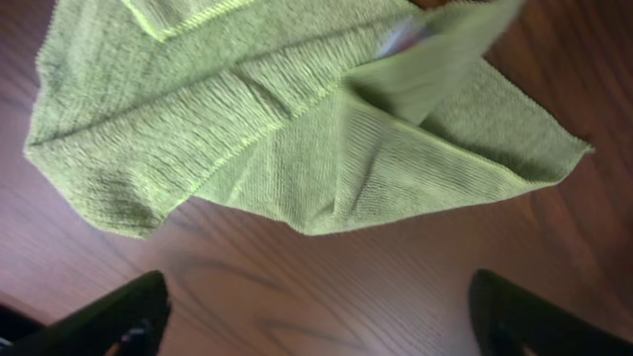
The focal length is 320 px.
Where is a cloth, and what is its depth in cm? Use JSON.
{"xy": [235, 107], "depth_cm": 18.4}
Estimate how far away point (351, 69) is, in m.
0.18
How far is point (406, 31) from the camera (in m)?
0.17
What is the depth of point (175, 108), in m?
0.19
